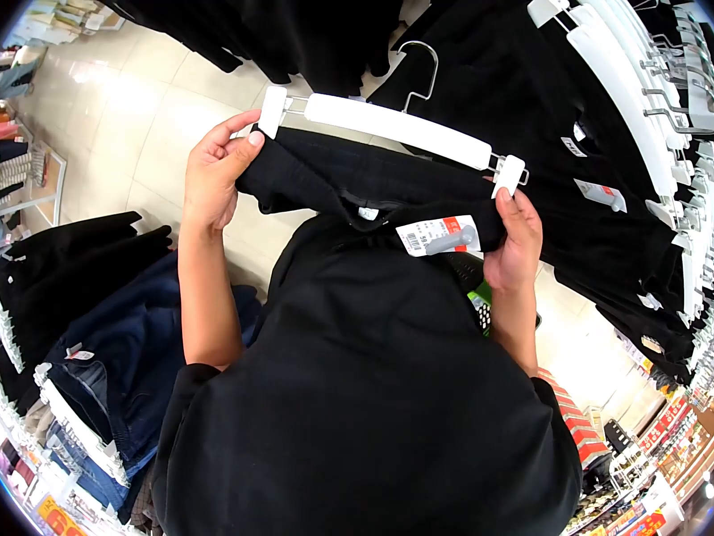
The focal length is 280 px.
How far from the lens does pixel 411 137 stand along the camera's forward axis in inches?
9.96

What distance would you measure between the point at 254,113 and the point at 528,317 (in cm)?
39.8

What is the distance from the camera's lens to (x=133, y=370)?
47.5 cm

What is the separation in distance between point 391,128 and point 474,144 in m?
0.089

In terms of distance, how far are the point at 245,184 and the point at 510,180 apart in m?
0.287

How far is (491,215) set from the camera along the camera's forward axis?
0.266m

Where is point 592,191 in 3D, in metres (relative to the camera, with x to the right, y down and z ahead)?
(0.321, -0.103, 0.261)

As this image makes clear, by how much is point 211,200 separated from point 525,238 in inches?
12.67

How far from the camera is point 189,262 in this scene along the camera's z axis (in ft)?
0.881

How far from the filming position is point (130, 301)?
0.658m

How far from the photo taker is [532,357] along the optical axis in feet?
1.040

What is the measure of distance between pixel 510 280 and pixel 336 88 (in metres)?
0.778

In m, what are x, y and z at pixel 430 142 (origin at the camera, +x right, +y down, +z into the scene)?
(0.075, -0.128, 0.252)

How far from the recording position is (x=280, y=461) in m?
0.135

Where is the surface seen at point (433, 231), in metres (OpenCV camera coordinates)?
(0.084, -0.040, 0.293)

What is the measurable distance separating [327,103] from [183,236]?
0.692 feet

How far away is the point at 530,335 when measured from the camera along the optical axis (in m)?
0.306

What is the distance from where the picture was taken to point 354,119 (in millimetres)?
252
